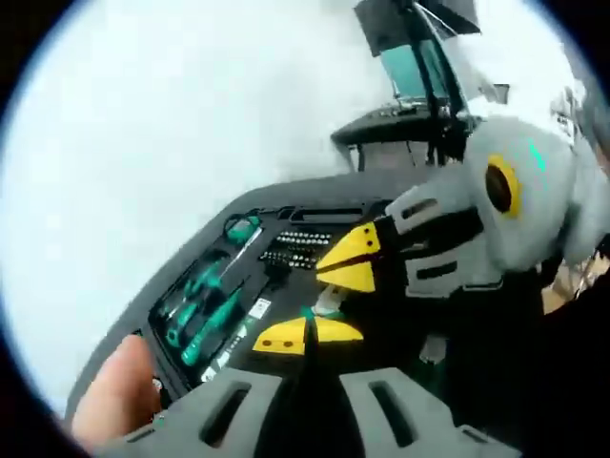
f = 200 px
What's the camera depth reading for the spot at (247, 331)? [meters] A rough figure will do.

0.15 metres

the spot at (178, 117) further from lens than the spot at (175, 293)

yes

Calculate the distance from the spot at (291, 260) to the spot at (284, 120). [meters] A rough figure will do.

0.73 metres

depth check: the spot at (300, 96) beyond the spot at (291, 260)?

yes

How far off is the spot at (175, 293) from the spot at (178, 117)? [meters] A rough figure will do.

0.47 metres

